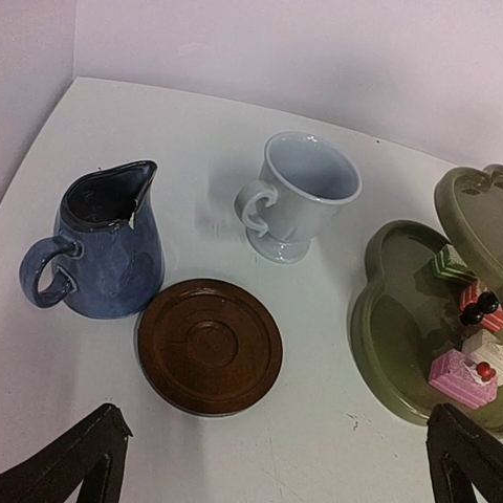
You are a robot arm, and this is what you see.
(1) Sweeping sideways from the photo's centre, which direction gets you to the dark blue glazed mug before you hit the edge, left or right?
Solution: left
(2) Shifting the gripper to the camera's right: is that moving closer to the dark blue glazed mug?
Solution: no
